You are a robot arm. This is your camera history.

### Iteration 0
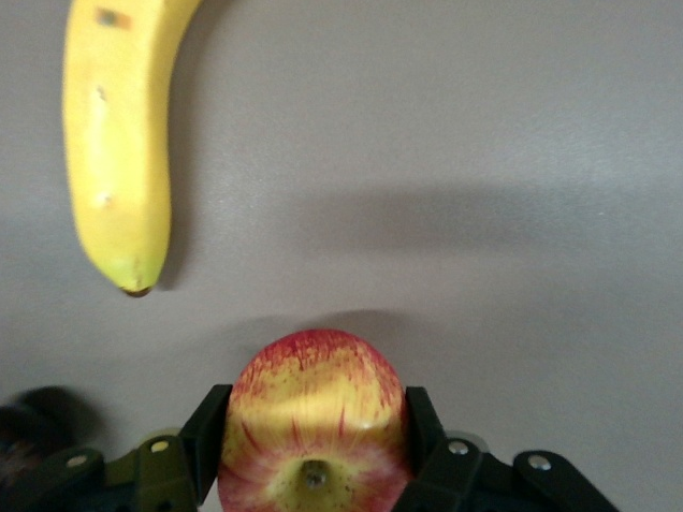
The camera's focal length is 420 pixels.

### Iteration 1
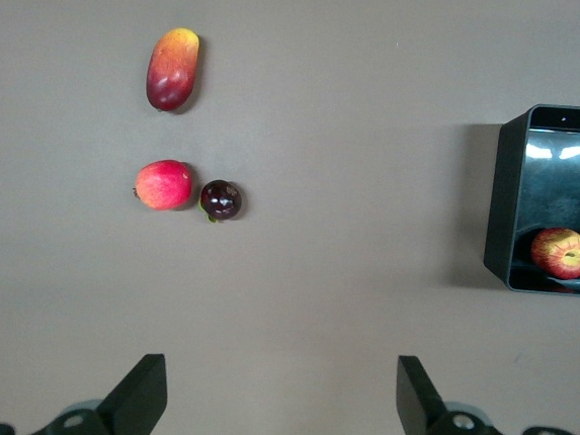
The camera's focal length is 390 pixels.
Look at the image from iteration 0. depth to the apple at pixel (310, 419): 0.120 m
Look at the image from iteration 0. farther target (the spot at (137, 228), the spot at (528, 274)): the spot at (528, 274)
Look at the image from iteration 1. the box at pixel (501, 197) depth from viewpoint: 0.545 m
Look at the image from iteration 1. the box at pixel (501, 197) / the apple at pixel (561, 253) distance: 0.110 m
